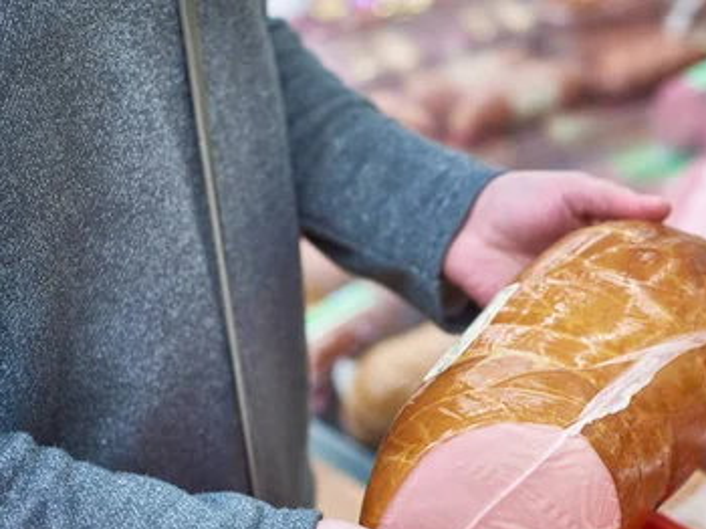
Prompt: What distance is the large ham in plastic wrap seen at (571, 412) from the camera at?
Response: approximately 111.5 cm

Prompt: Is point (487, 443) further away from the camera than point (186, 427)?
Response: no

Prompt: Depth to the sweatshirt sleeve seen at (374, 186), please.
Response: approximately 139.7 cm

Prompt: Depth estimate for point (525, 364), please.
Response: approximately 113.9 cm

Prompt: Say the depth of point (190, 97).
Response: approximately 125.6 cm

